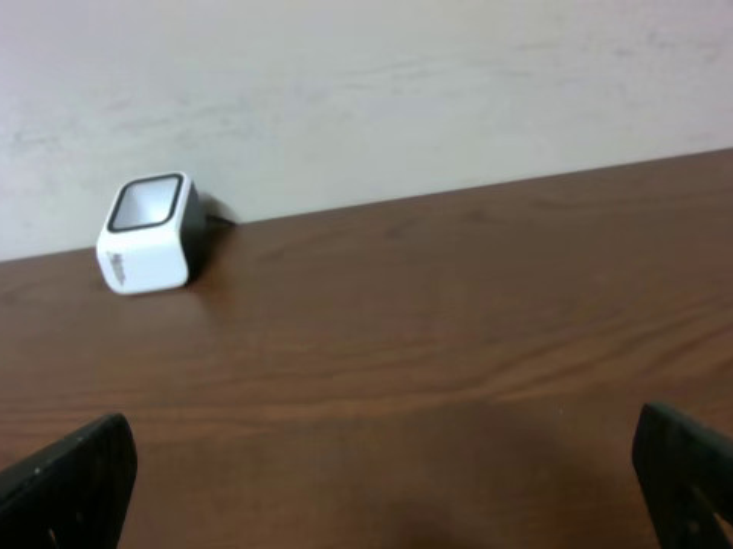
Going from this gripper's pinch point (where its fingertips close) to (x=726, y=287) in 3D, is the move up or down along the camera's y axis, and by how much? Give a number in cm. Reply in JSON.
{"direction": "up", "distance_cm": 2.5}

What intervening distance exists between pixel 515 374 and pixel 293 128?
37.4 cm

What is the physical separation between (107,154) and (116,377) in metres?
0.302

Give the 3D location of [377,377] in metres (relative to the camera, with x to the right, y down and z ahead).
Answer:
(0.008, 0.072, 0.345)

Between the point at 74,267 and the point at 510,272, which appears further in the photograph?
the point at 74,267

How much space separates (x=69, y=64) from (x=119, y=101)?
0.058m

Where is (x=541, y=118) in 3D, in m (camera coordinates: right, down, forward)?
(0.196, -0.175, 0.548)

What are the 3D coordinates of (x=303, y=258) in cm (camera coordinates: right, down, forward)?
(-6.5, -1.7, 51.2)

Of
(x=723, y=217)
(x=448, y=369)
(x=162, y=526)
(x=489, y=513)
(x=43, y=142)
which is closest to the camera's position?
(x=489, y=513)

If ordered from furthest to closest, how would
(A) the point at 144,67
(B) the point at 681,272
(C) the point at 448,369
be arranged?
(A) the point at 144,67, (B) the point at 681,272, (C) the point at 448,369

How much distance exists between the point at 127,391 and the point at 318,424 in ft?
0.541

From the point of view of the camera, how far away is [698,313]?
340 mm

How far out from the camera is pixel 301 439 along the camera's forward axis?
0.311 metres

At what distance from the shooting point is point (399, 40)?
0.510 metres

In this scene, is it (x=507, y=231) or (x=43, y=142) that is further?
(x=43, y=142)

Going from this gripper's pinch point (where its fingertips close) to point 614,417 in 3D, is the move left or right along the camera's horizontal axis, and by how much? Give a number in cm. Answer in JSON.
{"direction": "right", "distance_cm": 14.1}

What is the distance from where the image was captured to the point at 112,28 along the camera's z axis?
1.669 feet

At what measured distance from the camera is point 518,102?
0.539 m

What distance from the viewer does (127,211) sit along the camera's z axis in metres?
0.516

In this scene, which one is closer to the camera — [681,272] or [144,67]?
[681,272]

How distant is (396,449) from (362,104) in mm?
385

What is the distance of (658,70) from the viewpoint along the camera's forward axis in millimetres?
520

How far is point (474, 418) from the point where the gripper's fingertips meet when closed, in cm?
22.1

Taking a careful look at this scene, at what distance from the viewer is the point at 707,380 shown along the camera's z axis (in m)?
0.290

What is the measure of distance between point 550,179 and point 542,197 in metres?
0.049

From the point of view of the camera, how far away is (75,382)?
0.403 metres

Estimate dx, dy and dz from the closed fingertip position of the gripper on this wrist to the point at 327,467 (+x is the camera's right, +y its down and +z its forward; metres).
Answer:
(-0.024, 0.078, 0.194)
